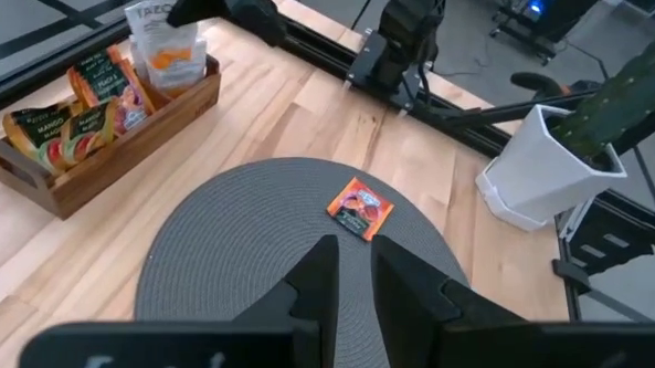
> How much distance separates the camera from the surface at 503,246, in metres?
It's roughly 0.514 m from the lens.
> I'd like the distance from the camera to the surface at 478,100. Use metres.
Depth: 0.752 m.
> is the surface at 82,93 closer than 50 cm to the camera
Yes.
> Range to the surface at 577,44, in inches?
The depth is 146.6 in.
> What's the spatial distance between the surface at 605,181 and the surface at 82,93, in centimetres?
My estimate is 61.5 cm.
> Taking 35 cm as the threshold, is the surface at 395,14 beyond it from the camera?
Yes.
